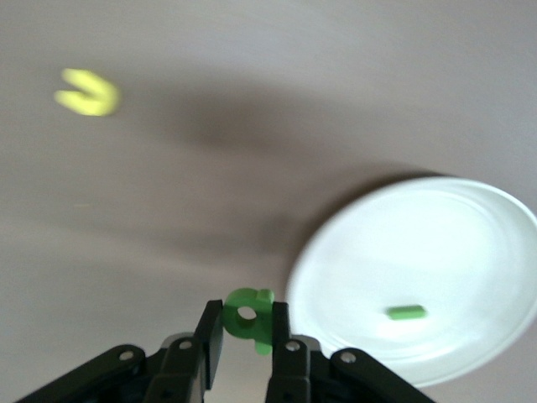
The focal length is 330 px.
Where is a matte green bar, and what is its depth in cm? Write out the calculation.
Position in the image: (407, 312)
Opposite edges: (387, 314), (425, 311)
Span in pixels = √((425 − 387)² + (314 − 311)²) = 38 px
True span ≈ 3.2 cm
Depth = focal length × true span / span in pixels = 330 × 3.2 / 38 = 27.8 cm
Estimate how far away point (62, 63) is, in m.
0.20
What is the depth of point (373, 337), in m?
0.28
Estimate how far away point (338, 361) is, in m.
0.11
